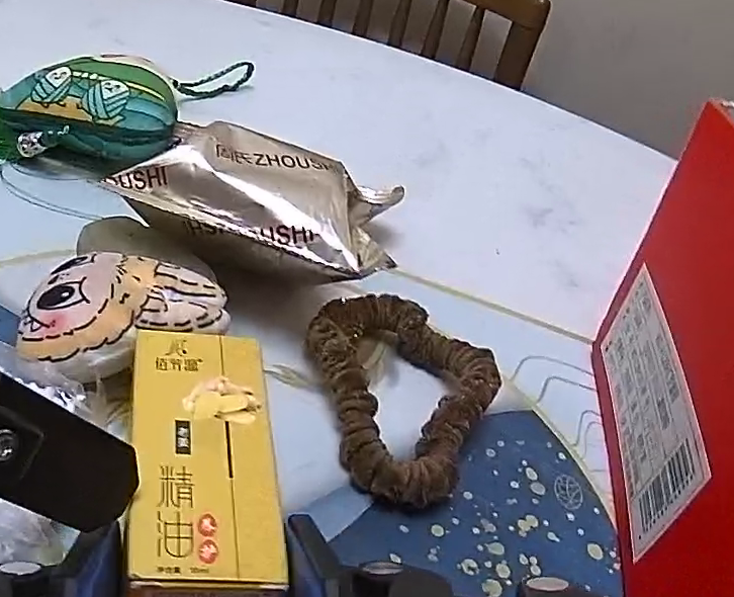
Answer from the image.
How far into the scene is point x=452, y=152, counting from the camera (centimeters)? -> Roughly 39.8 cm.
Tell which is farther away: point x=706, y=451 or point x=553, y=57. -> Point x=553, y=57.
which one is more distant point x=52, y=555 or point x=692, y=255 -> Point x=692, y=255.
